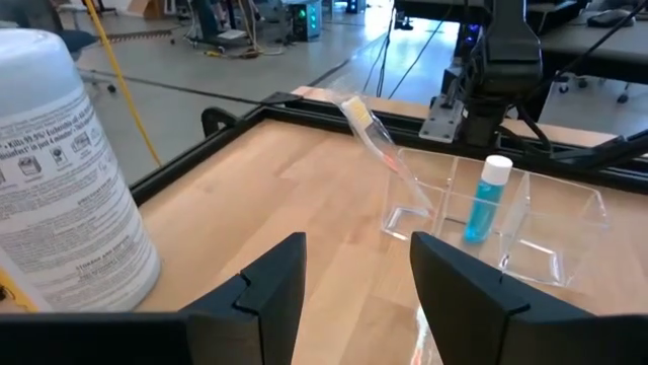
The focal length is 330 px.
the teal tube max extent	9.7 cm
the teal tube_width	2.2 cm
